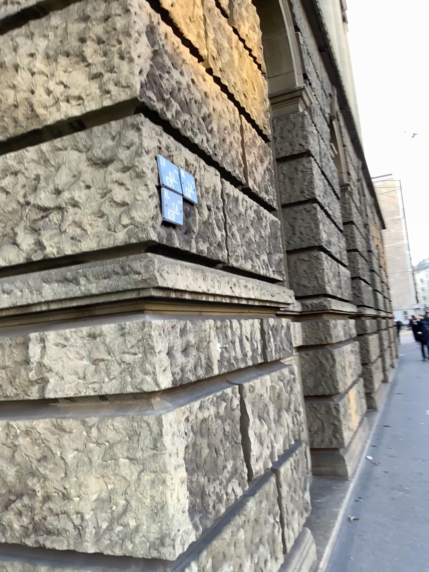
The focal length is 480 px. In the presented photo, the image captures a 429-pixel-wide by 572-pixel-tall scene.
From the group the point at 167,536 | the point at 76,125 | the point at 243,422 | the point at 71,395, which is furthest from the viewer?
the point at 243,422

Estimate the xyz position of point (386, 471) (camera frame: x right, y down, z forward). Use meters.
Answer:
(1.75, 1.94, 4.80)

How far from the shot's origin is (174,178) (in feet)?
6.01

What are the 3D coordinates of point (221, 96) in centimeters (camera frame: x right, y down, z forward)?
(4, -100, 259)

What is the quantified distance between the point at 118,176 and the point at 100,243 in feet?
0.80

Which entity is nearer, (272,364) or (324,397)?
(272,364)

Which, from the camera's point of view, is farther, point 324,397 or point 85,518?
point 324,397

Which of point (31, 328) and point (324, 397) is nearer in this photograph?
point (31, 328)

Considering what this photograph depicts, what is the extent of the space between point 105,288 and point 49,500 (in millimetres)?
780

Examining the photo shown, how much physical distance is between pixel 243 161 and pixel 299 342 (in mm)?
2373

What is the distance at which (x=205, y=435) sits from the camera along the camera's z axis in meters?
1.82

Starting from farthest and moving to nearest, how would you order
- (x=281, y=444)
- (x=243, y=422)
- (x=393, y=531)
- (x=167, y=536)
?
(x=393, y=531) > (x=281, y=444) > (x=243, y=422) > (x=167, y=536)

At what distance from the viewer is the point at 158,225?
1691mm

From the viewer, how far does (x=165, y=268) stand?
174 centimetres

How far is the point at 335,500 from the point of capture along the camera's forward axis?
3.98 m

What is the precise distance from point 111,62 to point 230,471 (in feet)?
5.48

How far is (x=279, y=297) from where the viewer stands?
3020mm

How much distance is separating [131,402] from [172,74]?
1335 millimetres

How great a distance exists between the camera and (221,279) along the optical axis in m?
2.13

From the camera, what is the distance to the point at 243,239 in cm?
256

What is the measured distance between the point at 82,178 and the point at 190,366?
80 cm

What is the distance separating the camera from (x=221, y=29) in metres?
2.68

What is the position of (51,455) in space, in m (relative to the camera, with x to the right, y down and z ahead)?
(-0.58, 0.63, 1.69)
